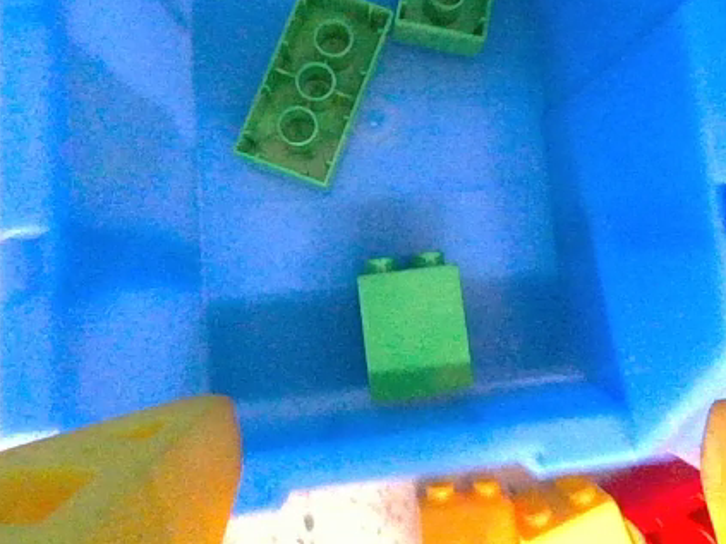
To tow the green lego at <294, 134> farther from the green brick at <412, 309>, which way should the robot drag it, left or right? left
Measuring in pixels up from the bottom edge of the photo, is the green lego at <294, 134> at a lesser height than the green brick at <412, 309>? no
If the photo is flipped horizontally, on which side of the green brick at <412, 309> would the green lego at <294, 134> appear: right or left? right
Scanning the photo from top to bottom, which of the green lego at <294, 134> or the green brick at <412, 309> would you reach first? the green lego
